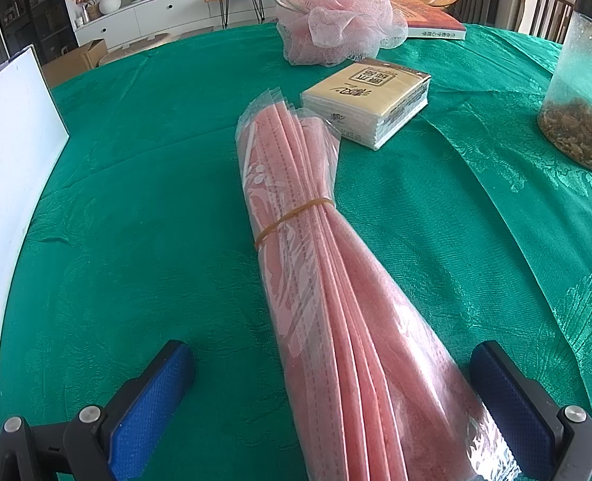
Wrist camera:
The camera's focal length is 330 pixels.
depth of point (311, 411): 0.075 m
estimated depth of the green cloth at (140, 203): 0.168 m
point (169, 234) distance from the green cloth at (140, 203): 0.035 m
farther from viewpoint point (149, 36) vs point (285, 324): point (149, 36)
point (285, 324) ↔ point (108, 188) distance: 0.156 m
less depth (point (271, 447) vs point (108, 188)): point (271, 447)
